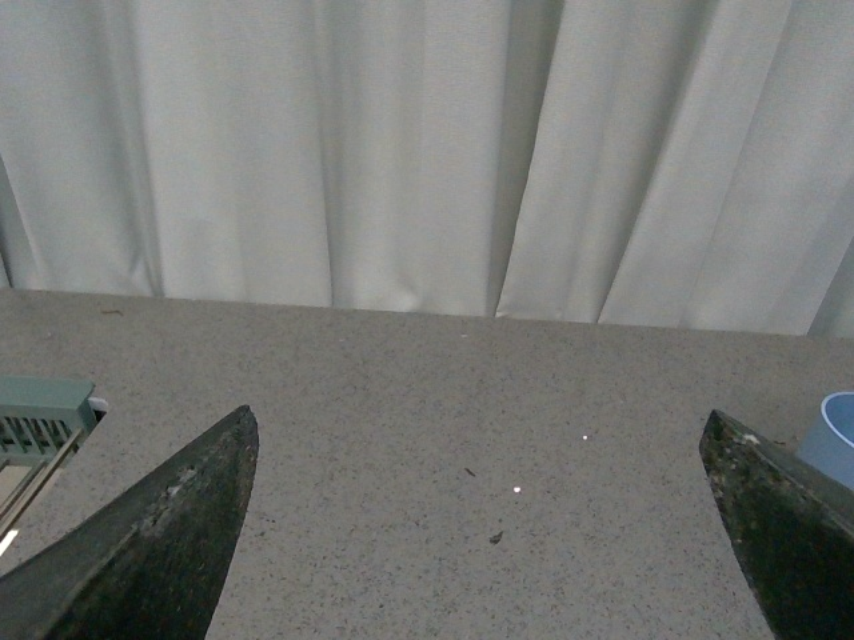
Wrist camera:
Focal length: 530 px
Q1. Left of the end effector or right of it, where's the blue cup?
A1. Right

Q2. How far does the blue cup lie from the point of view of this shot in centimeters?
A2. 36.8 centimeters

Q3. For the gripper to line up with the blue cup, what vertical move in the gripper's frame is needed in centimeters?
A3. Down: 19.0 centimeters

